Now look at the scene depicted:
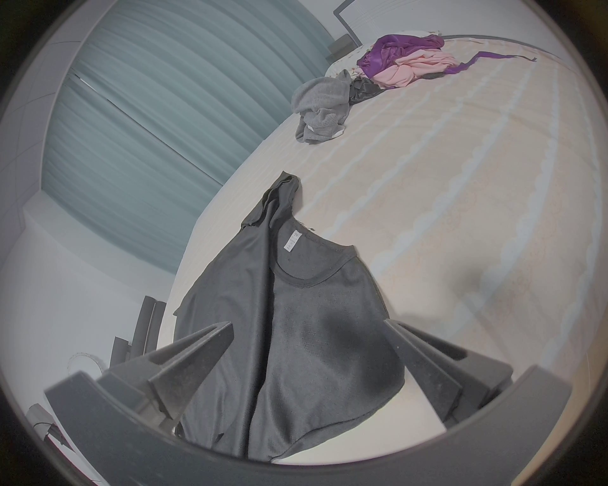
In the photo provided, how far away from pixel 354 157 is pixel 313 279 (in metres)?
0.20

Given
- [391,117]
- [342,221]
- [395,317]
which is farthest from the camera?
[391,117]

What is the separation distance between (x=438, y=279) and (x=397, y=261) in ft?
0.12

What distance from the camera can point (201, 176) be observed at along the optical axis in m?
1.35

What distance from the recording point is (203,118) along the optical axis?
1.03m

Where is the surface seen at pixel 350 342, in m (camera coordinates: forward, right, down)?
(0.117, 0.038, 0.080)

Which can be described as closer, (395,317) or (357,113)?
(395,317)

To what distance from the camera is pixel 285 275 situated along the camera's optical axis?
211 millimetres

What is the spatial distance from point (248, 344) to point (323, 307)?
0.12 m

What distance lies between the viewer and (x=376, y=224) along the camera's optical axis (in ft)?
0.53

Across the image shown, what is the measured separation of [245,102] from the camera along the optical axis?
1.05 metres

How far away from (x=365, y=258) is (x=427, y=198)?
86mm

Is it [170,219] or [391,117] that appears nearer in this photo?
[391,117]

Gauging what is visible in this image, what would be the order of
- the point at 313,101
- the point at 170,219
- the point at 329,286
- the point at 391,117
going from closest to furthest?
the point at 329,286 → the point at 391,117 → the point at 313,101 → the point at 170,219

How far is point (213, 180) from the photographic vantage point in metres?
1.41

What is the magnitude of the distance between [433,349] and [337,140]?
364 mm

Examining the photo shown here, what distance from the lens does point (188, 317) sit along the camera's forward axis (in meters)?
0.35

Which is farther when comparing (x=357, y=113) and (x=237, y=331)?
(x=357, y=113)

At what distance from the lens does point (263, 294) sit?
0.683ft

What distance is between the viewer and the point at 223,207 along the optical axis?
2.314ft

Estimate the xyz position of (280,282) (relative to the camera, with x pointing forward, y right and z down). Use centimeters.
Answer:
(21.0, -3.0, 5.1)

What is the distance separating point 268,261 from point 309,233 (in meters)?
0.07

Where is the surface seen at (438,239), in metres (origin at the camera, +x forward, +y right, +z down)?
(0.112, 0.112, -0.003)
